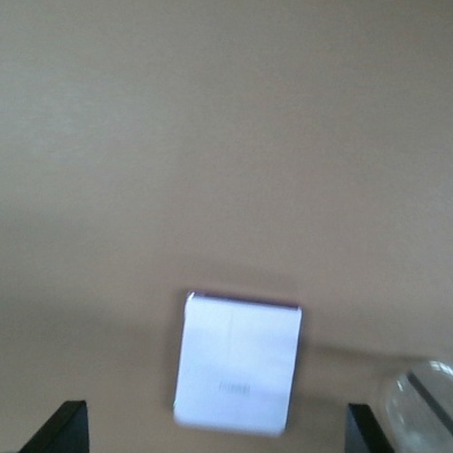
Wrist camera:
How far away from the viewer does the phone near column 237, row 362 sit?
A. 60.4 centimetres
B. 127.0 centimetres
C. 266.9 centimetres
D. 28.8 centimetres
D.
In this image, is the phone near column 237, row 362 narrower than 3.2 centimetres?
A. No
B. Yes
A.
